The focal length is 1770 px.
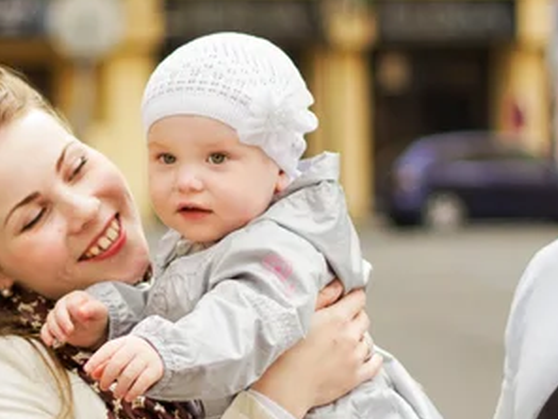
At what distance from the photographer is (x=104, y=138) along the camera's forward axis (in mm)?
33231

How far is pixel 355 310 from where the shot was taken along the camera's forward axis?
2.22 m

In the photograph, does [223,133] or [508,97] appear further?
[508,97]

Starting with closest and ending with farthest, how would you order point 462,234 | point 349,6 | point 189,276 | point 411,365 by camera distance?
point 189,276
point 411,365
point 462,234
point 349,6

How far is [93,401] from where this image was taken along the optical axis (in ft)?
7.12

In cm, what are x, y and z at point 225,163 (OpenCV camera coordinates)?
(-7, -6, 223)

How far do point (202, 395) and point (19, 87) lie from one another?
0.58m

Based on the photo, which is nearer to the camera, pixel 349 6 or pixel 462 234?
pixel 462 234

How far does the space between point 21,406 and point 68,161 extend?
35 cm

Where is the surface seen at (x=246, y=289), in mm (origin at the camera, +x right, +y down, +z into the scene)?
(-39, 94, 2078)

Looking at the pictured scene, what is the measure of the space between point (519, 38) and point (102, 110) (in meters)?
8.18

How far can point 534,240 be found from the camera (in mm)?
23221

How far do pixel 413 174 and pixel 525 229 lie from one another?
188 cm

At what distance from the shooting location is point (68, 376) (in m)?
2.19

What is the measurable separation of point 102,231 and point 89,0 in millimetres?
19538

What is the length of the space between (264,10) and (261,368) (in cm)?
3188

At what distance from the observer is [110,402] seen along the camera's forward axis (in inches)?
85.5

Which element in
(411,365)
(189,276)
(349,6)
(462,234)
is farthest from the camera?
(349,6)

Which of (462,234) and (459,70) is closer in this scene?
(462,234)

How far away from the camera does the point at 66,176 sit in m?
2.30

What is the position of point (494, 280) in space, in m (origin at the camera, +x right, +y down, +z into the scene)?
(2.01, 0.66, 16.42)

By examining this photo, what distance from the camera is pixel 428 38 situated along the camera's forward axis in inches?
1347

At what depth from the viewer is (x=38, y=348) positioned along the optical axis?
85.9 inches
